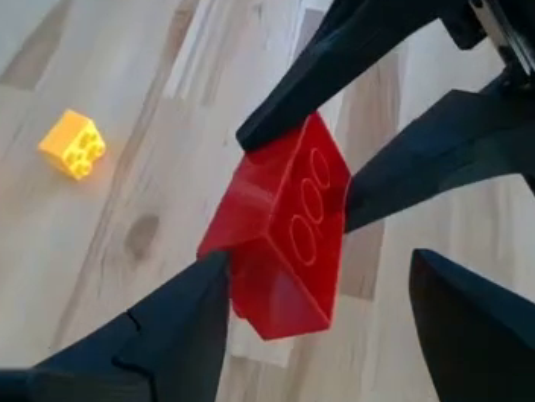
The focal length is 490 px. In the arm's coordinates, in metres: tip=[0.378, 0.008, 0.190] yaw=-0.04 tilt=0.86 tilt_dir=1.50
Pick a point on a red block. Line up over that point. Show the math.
Red block: pixel (277, 224)
Where the gripper would land: (319, 287)
Error right in the image ≈ -0.010 m
Error up in the image ≈ 0.012 m
Image right, in the arm's axes = (cos(yaw), sin(yaw)) = (cos(-0.04), sin(-0.04)) = (0.999, -0.040)
Image up, in the arm's axes = (-sin(yaw), cos(yaw)) = (0.040, 0.999)
Move = error right * image right + error up * image up = -0.010 * (0.999, -0.040) + 0.012 * (0.040, 0.999) = (-0.010, 0.012) m
Target = tip + move = (0.378, 0.008) + (-0.010, 0.012) = (0.368, 0.020) m
Length of the move = sqrt((-0.010)^2 + 0.012^2) = 0.016 m
Lined up already (within 0.02 m)? 0.016 < 0.02, so yes
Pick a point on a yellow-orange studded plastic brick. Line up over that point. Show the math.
Yellow-orange studded plastic brick: pixel (72, 146)
Where the gripper would land: (319, 287)
Error right in the image ≈ -0.136 m
Error up in the image ≈ 0.135 m
Image right, in the arm's axes = (cos(yaw), sin(yaw)) = (cos(-0.04), sin(-0.04)) = (0.999, -0.040)
Image up, in the arm's axes = (-sin(yaw), cos(yaw)) = (0.040, 0.999)
Move = error right * image right + error up * image up = -0.136 * (0.999, -0.040) + 0.135 * (0.040, 0.999) = (-0.130, 0.140) m
Target = tip + move = (0.378, 0.008) + (-0.130, 0.140) = (0.248, 0.148) m
Length of the move = sqrt((-0.130)^2 + 0.140^2) = 0.191 m
Lined up already (within 0.02 m)? 0.191 >= 0.02, so no
